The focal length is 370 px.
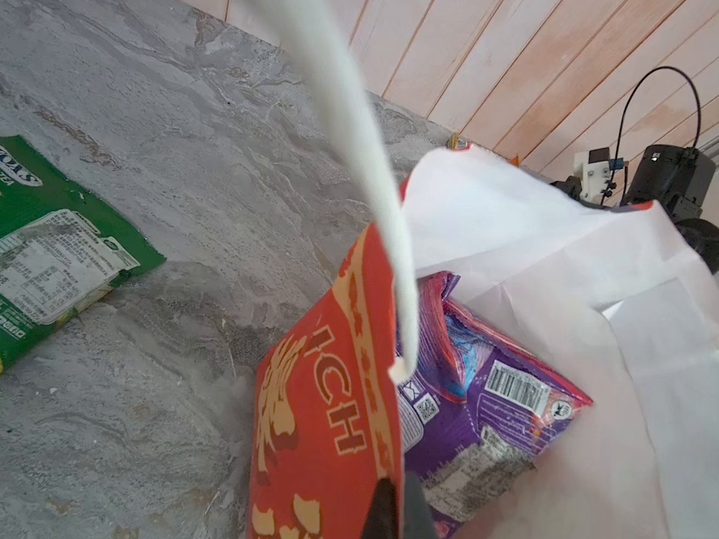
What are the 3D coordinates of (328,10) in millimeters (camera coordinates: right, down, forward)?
(-34, -289, 459)

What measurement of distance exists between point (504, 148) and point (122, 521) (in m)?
0.651

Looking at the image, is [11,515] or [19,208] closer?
[11,515]

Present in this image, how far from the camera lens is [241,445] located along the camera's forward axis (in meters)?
0.288

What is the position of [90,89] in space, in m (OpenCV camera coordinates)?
(-0.239, -0.150, 0.365)

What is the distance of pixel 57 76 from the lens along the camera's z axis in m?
0.358

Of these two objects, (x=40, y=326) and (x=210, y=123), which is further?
(x=210, y=123)

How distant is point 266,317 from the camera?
0.338 m

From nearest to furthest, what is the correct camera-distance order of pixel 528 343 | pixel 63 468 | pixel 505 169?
pixel 505 169
pixel 528 343
pixel 63 468

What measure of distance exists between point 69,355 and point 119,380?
3.5 cm

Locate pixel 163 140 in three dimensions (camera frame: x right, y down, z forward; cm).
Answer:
(-18.2, -11.2, 37.3)

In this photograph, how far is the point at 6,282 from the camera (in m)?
0.258

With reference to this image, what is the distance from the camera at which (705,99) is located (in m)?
0.532

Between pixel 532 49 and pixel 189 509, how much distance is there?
602 millimetres

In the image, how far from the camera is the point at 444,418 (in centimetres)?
19.3

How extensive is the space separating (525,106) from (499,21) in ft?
0.444

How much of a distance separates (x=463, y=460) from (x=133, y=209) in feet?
1.048

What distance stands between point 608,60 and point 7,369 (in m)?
0.707

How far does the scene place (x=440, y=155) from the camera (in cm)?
12.5

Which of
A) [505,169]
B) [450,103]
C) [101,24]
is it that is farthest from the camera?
[450,103]

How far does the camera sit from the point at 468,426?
186mm

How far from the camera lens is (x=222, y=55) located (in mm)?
449

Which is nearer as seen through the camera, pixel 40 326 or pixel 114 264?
pixel 40 326
